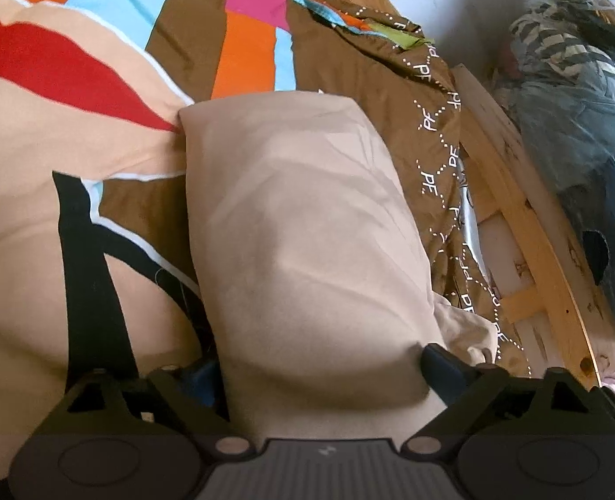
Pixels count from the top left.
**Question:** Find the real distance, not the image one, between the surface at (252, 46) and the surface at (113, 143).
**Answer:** The distance is about 8.0 in.

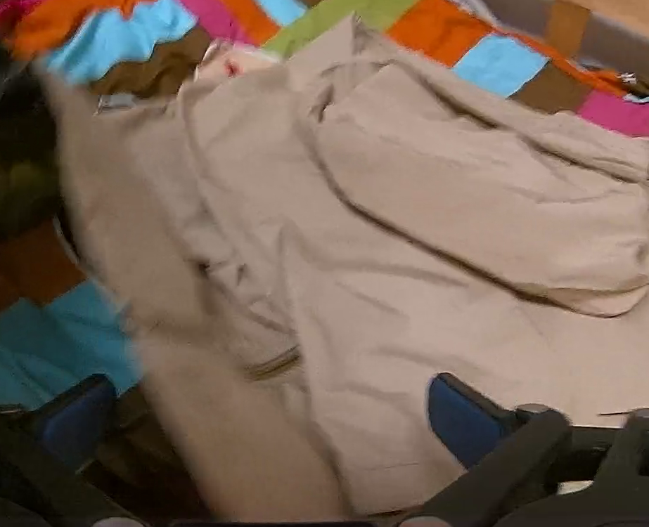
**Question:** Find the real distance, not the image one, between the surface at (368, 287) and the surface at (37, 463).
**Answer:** The distance is about 10.2 in.

